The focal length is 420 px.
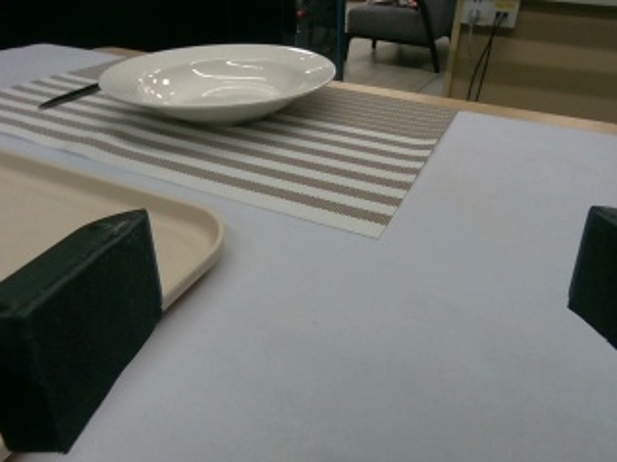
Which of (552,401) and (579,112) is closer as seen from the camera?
(552,401)

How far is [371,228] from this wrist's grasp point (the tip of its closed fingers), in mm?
135

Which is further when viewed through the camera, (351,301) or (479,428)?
(351,301)

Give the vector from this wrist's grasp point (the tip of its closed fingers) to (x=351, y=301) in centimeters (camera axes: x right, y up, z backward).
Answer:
(0.5, -2.7, -8.5)

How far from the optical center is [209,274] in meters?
0.217

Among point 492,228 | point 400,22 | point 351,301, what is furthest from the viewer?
point 400,22

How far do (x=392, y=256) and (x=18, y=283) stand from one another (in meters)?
0.182

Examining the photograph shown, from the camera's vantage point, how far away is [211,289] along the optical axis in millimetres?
208

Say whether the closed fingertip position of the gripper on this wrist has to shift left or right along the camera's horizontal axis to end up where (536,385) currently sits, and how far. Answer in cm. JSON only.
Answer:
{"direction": "right", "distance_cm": 7.2}

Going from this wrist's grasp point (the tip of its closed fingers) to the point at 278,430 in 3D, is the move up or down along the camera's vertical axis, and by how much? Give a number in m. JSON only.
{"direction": "down", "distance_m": 0.063}

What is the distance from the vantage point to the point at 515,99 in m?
1.371

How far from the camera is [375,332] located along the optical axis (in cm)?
18.1

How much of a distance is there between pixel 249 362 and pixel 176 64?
1.245 feet

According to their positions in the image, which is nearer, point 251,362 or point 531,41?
point 251,362

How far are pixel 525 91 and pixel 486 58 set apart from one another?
0.553 ft

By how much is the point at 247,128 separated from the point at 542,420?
12.26 inches

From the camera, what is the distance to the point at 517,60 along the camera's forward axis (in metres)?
1.314

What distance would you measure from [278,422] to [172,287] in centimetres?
7.7

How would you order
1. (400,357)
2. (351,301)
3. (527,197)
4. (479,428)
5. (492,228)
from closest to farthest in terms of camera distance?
1. (479,428)
2. (400,357)
3. (351,301)
4. (492,228)
5. (527,197)

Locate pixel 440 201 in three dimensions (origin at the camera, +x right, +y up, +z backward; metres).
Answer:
(0.086, 0.019, -0.268)

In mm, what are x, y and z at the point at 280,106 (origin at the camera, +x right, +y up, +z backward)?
(-23, 106, -360)

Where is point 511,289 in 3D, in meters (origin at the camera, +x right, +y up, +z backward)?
(0.099, -0.029, -0.198)

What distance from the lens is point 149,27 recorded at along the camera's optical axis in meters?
0.996

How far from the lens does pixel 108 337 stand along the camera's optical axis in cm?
7.2

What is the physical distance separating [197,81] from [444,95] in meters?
1.244

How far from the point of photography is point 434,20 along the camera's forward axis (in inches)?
95.03

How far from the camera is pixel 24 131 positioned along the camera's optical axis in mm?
369
